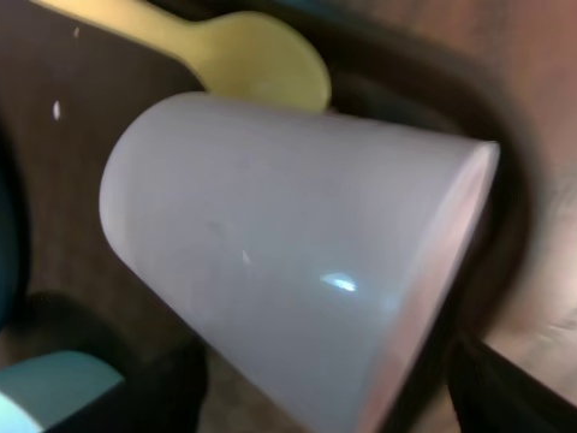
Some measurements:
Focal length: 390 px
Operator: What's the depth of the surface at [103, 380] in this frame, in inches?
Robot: 8in or so.
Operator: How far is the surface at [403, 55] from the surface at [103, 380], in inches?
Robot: That's roughly 8in.
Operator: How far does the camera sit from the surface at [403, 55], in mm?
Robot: 113mm, roughly.
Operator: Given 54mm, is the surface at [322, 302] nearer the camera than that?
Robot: No
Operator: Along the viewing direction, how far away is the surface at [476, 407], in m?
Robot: It's about 0.07m away.
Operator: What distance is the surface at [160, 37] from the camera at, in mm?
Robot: Depth: 141mm.
